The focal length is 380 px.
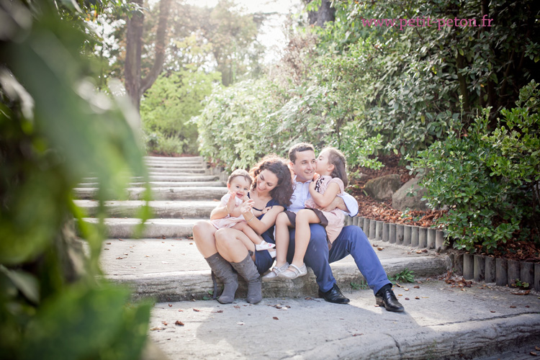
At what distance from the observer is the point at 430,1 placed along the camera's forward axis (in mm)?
4418

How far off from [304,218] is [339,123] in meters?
2.97

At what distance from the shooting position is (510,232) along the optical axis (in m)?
3.34

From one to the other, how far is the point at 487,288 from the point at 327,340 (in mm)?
2090

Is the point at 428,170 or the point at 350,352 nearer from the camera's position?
the point at 350,352

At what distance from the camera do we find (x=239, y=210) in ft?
9.52

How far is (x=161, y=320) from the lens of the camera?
7.64 feet

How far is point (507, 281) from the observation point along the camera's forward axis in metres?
3.44

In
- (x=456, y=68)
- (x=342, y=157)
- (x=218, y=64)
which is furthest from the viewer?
(x=218, y=64)

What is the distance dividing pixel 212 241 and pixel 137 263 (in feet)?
3.02

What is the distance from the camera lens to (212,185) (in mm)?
7406

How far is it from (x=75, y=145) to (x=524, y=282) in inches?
154

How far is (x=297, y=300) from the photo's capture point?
3031 millimetres

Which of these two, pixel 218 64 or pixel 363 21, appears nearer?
pixel 363 21

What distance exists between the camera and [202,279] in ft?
9.52

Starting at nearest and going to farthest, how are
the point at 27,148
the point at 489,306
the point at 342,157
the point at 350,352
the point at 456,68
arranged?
the point at 27,148 → the point at 350,352 → the point at 489,306 → the point at 342,157 → the point at 456,68

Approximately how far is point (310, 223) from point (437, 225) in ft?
5.44

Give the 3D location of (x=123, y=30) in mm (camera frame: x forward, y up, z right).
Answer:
(13977, 5448, -5343)

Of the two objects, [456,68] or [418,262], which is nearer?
[418,262]

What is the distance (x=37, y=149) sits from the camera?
42cm

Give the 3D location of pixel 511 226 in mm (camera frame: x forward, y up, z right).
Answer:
(3377, -409, 2128)

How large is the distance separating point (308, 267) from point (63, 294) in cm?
292

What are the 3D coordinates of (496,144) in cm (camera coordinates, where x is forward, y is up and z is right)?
(336, 31, 199)
